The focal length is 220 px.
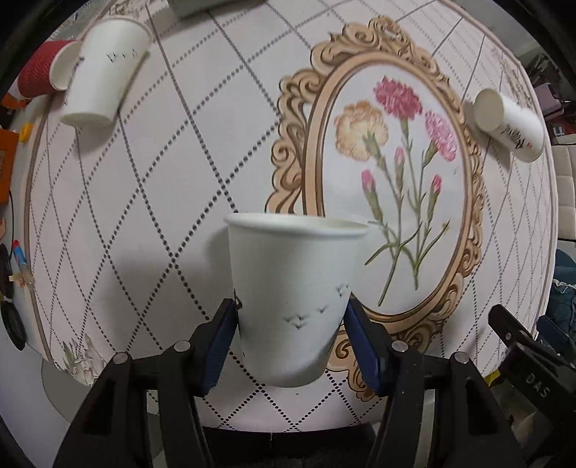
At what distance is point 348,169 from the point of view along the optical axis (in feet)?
0.454

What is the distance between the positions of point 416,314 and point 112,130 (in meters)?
0.286

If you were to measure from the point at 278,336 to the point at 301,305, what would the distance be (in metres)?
0.018

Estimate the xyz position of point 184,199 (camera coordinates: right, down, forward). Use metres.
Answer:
(-0.067, -0.023, 0.132)

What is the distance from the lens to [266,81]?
130 mm

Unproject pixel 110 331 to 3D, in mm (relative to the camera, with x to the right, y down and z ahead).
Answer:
(-154, 82, 133)

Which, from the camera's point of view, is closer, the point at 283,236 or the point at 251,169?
the point at 283,236

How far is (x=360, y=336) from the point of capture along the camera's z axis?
80 mm

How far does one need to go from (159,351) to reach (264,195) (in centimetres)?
14.5

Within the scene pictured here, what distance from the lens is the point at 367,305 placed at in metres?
0.146

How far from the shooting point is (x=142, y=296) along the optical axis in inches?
5.27

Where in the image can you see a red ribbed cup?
(40, 70)

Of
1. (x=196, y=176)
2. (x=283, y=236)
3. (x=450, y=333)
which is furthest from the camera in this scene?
(x=450, y=333)

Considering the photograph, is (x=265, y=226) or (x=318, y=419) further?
(x=318, y=419)

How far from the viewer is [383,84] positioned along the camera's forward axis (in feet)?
0.445

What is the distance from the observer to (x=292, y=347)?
0.086 metres

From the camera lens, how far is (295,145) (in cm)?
13.5

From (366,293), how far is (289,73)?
0.166 m
